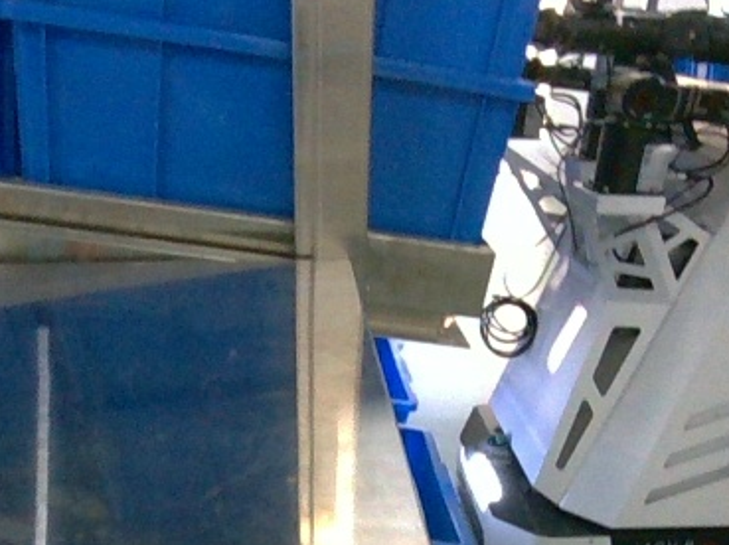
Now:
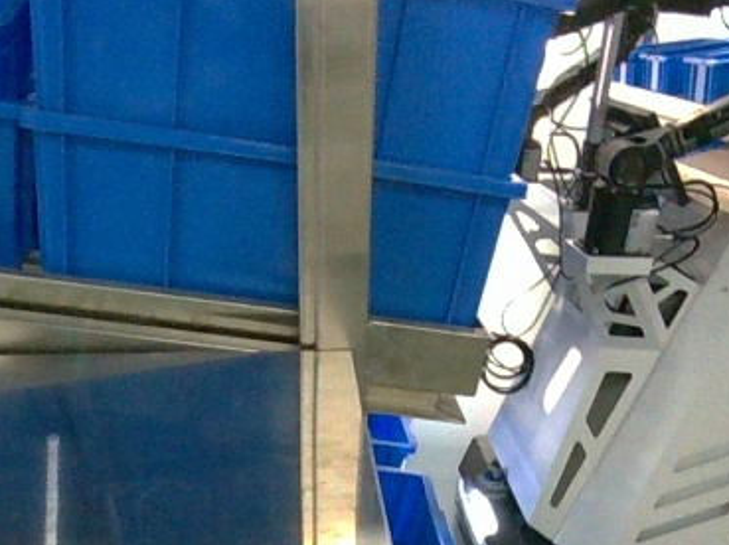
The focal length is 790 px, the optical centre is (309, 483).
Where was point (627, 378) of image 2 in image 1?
[635, 333]
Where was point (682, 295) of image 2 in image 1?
[693, 244]
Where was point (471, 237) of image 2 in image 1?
[477, 144]
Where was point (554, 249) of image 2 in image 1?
[557, 207]
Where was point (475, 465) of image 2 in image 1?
[476, 432]
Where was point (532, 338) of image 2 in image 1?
[535, 300]
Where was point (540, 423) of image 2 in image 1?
[544, 384]
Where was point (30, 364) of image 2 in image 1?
[10, 273]
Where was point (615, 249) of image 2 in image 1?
[627, 187]
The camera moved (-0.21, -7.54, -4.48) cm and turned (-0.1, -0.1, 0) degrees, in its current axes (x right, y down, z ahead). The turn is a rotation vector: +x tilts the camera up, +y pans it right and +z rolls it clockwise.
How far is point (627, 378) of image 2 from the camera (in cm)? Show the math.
Match in image 1: (635, 333)
Lens distortion: small
Without the rotation = (635, 333) rotated by (0.1, 0.1, 0) degrees = (637, 331)
Disparity in y = 331 - 378 = -47 px
Pixels from centre = 331 - 483 = -152 px
Depth = (focal length * move down - pixels from centre * move ahead) / disparity = (790 * (-7.54) - (-152) * (-4.48)) / (-47) = (-5956.6 - 680.96) / (-47) = -6637.56 / (-47) = 141.2 cm
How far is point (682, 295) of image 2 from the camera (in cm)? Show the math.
Match in image 1: (693, 244)
Lens distortion: small
Without the rotation = (693, 244) rotated by (0.1, 0.1, 0) degrees = (695, 242)
Disparity in y = 242 - 295 = -53 px
Pixels from centre = 242 - 483 = -241 px
Depth = (focal length * move down - pixels from centre * move ahead) / disparity = (790 * (-7.54) - (-241) * (-4.48)) / (-53) = (-5956.6 - 1079.68) / (-53) = -7036.28 / (-53) = 132.8 cm
